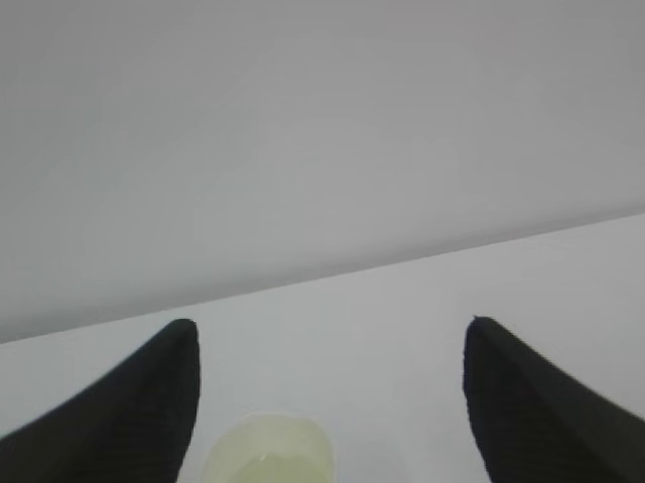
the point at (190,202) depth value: 47.8 cm
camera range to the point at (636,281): 48.0 cm
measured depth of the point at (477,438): 11.2 cm
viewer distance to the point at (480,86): 48.5 cm
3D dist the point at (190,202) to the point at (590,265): 40.6 cm
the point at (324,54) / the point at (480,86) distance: 16.2 cm
